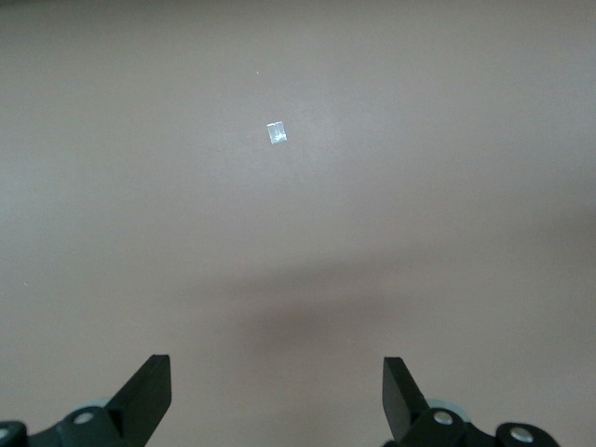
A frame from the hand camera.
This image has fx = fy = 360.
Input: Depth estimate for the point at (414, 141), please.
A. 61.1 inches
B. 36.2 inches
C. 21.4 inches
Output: C
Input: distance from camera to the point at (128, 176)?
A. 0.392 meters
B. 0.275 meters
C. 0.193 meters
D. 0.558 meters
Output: D
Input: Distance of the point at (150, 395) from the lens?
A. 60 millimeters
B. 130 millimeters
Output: B
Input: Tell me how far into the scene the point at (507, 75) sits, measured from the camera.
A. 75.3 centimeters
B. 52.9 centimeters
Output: B
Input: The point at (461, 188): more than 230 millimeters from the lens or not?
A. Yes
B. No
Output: A
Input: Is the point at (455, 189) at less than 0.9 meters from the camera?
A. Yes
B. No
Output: A
